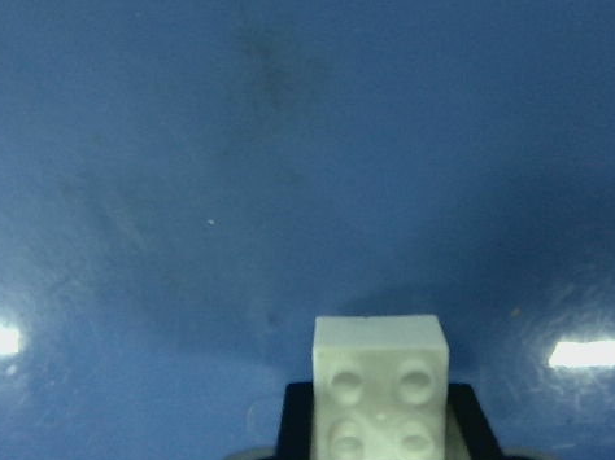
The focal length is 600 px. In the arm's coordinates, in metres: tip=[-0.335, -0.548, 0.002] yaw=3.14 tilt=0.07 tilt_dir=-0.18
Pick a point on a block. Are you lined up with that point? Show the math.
Block: at (379, 364)
Where the gripper would land: (384, 414)
Error right in the image ≈ 0.000 m
Error up in the image ≈ 0.020 m
Image right, in the arm's axes = (cos(yaw), sin(yaw)) = (cos(3.14), sin(3.14)) = (-1.000, 0.002)
Image up, in the arm's axes = (-sin(yaw), cos(yaw)) = (-0.002, -1.000)
Move = error right · image right + error up · image up = 0.000 · (-1.000, 0.002) + 0.020 · (-0.002, -1.000) = (0.000, -0.020) m
Goal = tip + move = (-0.335, -0.548) + (0.000, -0.020) = (-0.335, -0.568) m
Length of the move = √(0.000² + (-0.020)²) = 0.02000 m
Lined up (within 0.02 m)? 0.02000 ≥ 0.02, so no
